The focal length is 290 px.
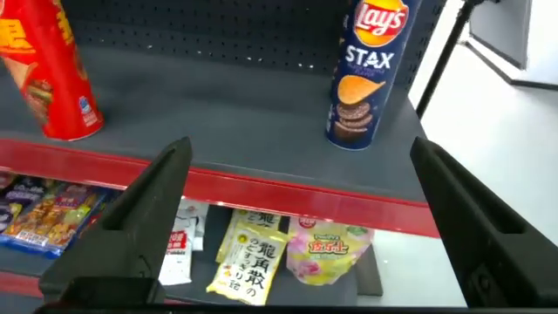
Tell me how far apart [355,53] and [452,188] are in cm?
24.5

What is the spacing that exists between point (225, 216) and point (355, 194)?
0.526 m

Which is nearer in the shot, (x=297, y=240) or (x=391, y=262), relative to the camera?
(x=297, y=240)

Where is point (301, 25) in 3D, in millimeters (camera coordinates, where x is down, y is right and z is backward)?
(-232, 33, -517)

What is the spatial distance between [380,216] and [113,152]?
319 mm

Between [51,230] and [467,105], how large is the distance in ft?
9.202

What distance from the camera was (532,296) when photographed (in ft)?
0.221

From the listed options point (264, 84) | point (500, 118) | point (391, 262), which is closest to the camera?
point (264, 84)

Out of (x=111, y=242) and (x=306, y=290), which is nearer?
(x=111, y=242)

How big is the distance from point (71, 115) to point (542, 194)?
2.441 meters

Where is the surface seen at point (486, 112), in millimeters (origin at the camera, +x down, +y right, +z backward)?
(-371, 1675, -2431)

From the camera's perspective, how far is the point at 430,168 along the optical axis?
0.117 meters

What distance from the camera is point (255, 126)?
0.408m

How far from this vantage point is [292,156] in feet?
1.186

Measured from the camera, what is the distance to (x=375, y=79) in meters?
0.322

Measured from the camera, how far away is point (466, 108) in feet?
7.966

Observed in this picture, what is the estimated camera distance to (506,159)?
2.064m

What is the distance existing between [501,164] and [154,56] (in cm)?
228.4

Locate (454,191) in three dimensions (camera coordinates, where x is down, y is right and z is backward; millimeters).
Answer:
(12, 58, -100)

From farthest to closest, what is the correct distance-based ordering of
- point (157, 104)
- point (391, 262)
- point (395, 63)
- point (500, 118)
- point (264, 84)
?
point (500, 118) > point (391, 262) > point (264, 84) > point (157, 104) > point (395, 63)

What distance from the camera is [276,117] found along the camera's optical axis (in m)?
0.433

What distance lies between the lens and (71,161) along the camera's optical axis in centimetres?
34.1

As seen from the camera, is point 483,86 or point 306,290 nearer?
point 306,290
